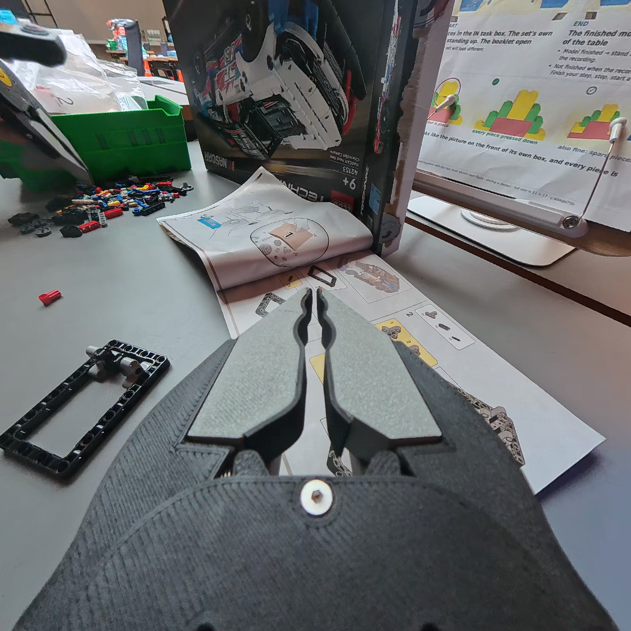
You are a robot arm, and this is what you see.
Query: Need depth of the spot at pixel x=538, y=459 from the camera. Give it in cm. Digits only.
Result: 16.3
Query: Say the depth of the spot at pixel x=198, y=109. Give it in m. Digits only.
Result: 0.465
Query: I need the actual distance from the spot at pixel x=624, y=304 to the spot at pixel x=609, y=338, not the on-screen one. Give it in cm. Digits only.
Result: 7.3
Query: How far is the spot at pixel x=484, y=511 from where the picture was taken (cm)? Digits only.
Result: 5.2
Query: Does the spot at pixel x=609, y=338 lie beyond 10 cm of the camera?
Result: Yes.
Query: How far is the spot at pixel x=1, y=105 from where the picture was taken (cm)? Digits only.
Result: 31.4
